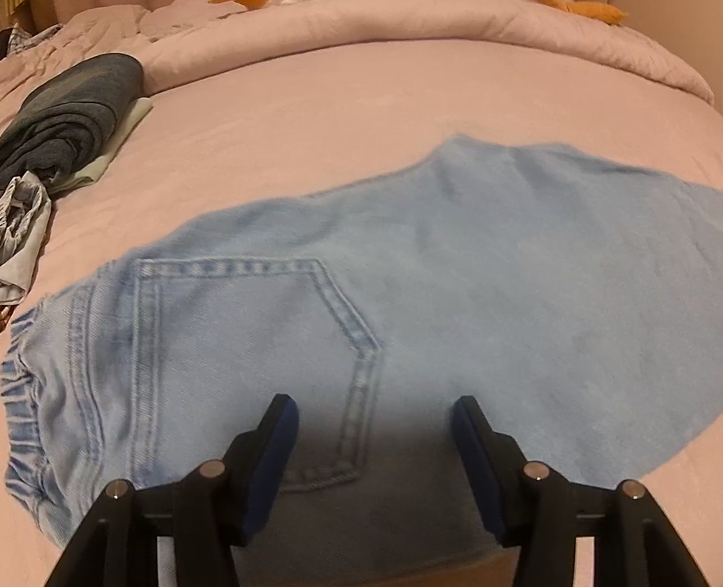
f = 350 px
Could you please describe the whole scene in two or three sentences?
A light blue denim garment with an elastic waistband and a stitched pocket is spread out on pale pink bedding. A dark rolled or folded garment and some lighter cloth lie at the left, and the bedding forms a thick roll along the back with bits of something orange behind it. Two pairs of dark gripper fingers reach in from the bottom of the view.

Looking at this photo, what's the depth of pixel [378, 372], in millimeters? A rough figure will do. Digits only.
126

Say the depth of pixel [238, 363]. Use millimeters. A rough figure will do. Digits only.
125

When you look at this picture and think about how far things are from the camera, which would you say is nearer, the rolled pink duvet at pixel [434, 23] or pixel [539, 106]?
pixel [539, 106]

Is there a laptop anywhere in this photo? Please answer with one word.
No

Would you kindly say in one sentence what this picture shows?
The picture shows a light blue denim garment laid out on pink bedding, with dark gripper fingers in front of it and other folded clothes off to the left.

